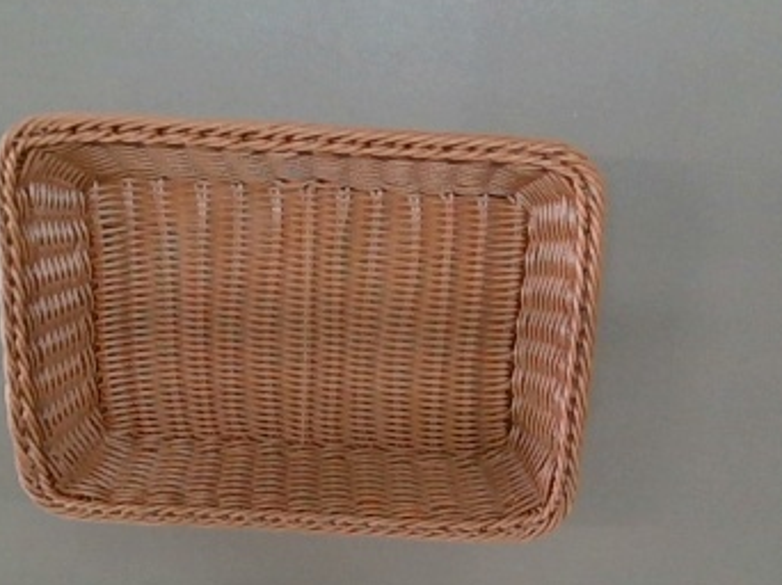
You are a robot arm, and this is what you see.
Guess the length of the brown basket. [centimetres]
33.5 cm
At what distance from the camera does the brown basket appear? [centimetres]
56.1 cm
What does the brown basket measure across? [centimetres]
23.7 cm
